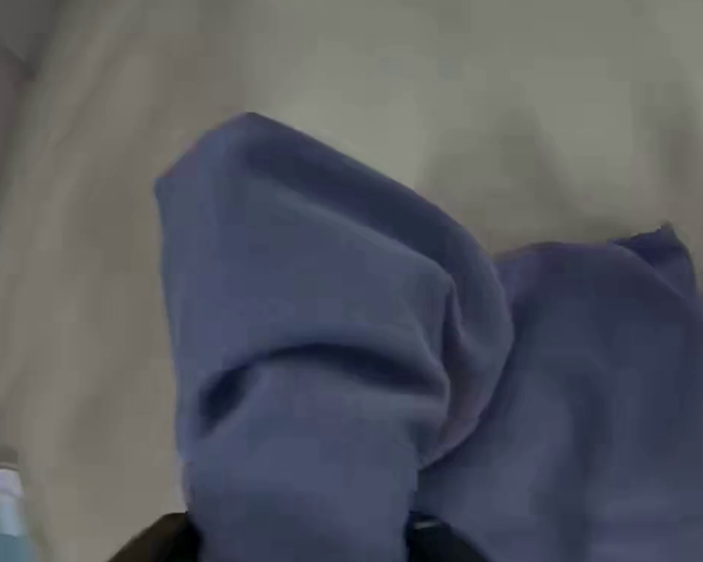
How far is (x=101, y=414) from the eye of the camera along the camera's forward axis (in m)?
0.172

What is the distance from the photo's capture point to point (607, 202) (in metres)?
0.151

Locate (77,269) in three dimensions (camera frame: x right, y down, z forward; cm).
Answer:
(-14.0, -0.9, 19.0)

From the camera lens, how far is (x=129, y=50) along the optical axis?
0.719 feet

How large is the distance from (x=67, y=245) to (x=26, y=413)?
0.098 m

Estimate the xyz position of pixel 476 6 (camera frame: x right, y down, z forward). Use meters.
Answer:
(0.065, -0.135, 0.180)

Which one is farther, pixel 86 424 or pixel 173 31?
pixel 173 31

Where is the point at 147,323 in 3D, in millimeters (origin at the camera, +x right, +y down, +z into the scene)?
(-90, 18, 175)

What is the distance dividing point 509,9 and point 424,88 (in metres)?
0.069

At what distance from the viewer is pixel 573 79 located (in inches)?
6.46

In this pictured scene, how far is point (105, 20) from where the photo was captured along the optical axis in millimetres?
235

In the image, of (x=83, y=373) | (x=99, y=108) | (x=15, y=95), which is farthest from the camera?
(x=15, y=95)

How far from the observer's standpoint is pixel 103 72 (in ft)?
0.722

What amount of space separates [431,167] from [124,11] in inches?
9.52

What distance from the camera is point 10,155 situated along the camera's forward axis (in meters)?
0.227

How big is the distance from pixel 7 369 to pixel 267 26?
0.797 ft

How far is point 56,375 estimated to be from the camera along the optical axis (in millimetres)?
182

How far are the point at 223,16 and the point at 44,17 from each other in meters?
0.215

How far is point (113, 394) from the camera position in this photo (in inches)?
6.79

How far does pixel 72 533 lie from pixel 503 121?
284 millimetres

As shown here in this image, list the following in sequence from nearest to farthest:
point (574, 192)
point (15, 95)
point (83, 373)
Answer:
point (574, 192)
point (83, 373)
point (15, 95)

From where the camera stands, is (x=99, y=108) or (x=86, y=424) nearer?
(x=86, y=424)

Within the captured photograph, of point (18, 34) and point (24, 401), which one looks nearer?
point (24, 401)
